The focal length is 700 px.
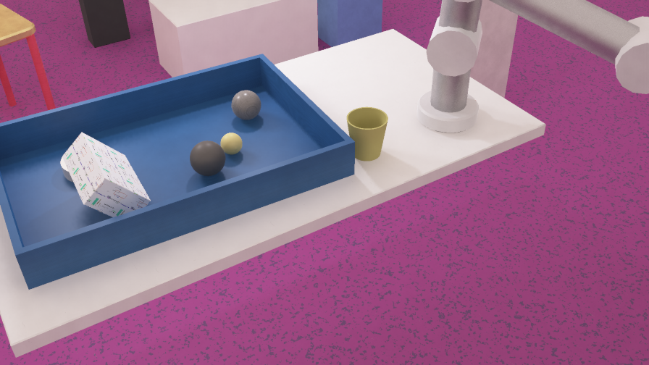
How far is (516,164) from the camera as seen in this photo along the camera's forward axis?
2449mm

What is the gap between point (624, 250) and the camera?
6.887 feet

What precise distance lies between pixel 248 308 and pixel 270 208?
0.753 metres

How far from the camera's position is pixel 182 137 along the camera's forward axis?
144.0 cm

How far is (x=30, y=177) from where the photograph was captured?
133.9 cm

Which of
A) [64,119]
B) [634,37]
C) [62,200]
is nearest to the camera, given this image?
[634,37]

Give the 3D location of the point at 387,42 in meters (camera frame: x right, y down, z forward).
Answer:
(0.157, -0.352, 1.766)

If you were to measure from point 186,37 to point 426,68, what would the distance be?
1.344 m

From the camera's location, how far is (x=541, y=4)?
4.023 ft

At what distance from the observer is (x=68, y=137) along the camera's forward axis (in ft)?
4.699

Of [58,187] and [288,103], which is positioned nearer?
[58,187]

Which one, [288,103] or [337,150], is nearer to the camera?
[337,150]

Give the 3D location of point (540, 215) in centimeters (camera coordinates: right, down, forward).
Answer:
(68.6, 10.5, 223.2)

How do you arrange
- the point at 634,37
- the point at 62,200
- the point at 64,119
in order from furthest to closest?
1. the point at 64,119
2. the point at 62,200
3. the point at 634,37

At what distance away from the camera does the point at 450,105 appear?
142.8 centimetres

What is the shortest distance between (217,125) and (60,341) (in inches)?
32.17

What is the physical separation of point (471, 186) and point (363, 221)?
40.6cm

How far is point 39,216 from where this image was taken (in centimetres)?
124.8

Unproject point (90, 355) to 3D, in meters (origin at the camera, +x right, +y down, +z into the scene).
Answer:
(-0.607, 0.449, 1.822)

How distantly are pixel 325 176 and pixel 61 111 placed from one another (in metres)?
0.547

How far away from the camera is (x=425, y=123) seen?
1453mm

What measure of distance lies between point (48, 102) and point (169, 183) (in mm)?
1380

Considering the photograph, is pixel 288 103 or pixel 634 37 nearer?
pixel 634 37
